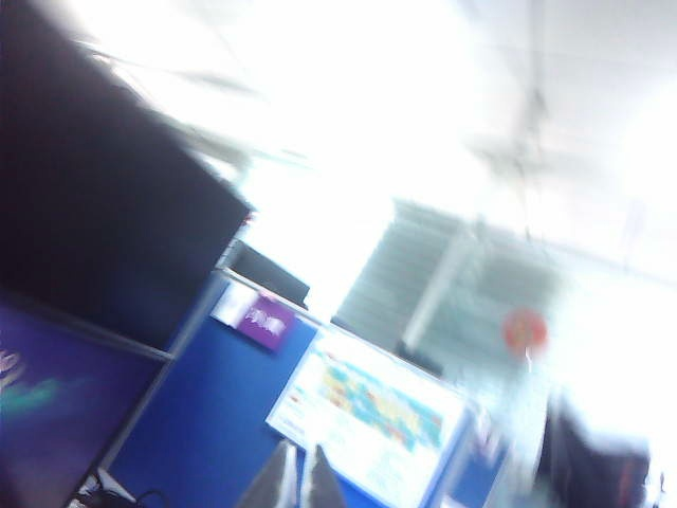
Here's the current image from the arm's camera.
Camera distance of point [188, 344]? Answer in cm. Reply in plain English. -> It's 100.3 cm away.
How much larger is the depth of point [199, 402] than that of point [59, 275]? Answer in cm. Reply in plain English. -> Point [199, 402] is farther by 37.6 cm.
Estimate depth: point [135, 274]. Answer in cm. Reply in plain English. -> Its depth is about 65.3 cm.
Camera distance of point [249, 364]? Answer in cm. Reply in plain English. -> It's 93.5 cm away.
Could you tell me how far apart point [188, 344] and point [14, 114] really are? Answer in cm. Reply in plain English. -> 62.8 cm or so.
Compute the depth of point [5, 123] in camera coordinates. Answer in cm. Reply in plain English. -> Point [5, 123] sits about 46.1 cm away.
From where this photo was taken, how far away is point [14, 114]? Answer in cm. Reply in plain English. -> That's 46.3 cm.
